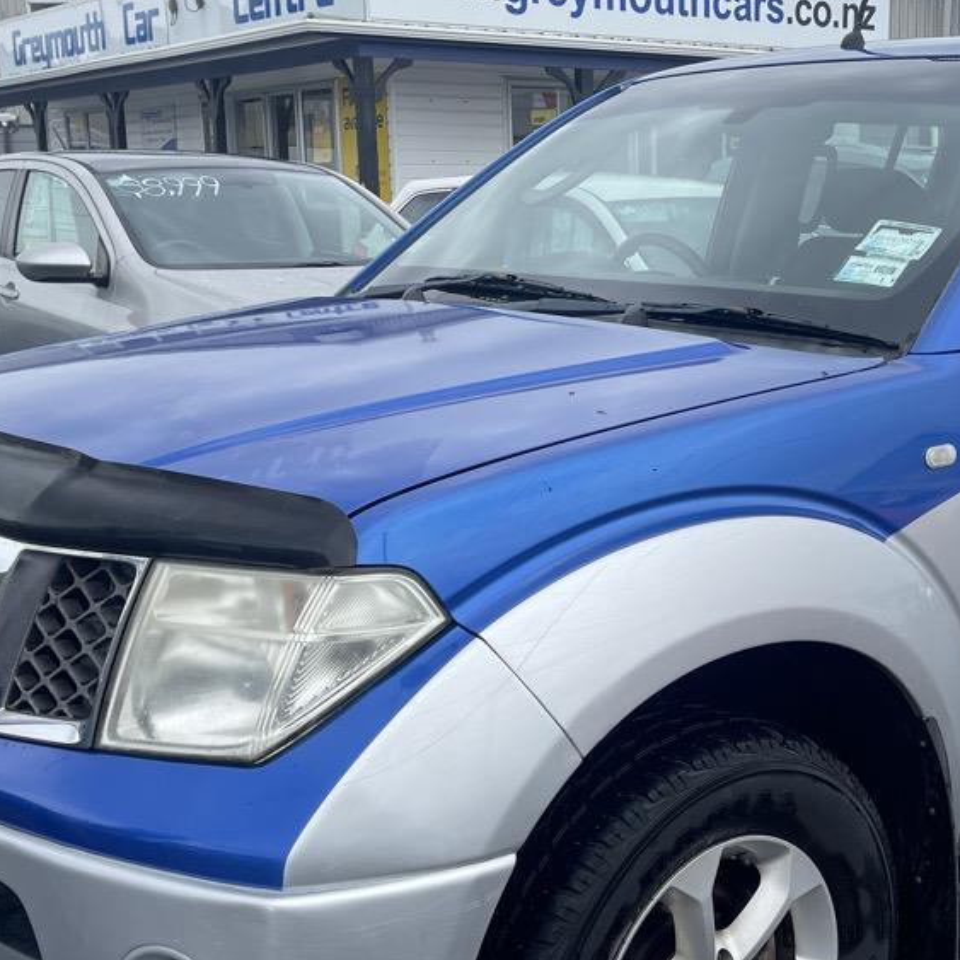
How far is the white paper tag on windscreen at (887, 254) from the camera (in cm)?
290.2
